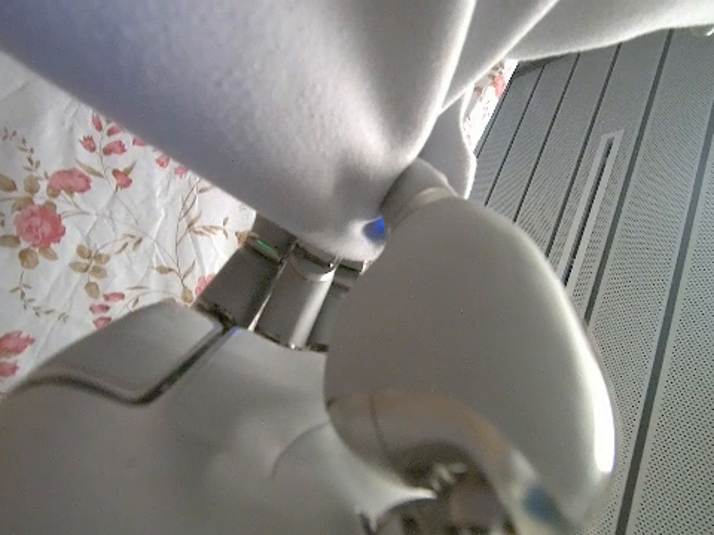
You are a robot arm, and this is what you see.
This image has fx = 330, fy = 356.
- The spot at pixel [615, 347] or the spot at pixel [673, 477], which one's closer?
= spot at pixel [673, 477]
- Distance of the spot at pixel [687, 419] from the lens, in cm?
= 87.8
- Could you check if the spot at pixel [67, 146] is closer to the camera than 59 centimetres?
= yep
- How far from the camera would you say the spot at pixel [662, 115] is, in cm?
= 140.4
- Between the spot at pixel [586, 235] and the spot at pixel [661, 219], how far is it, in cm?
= 21.2
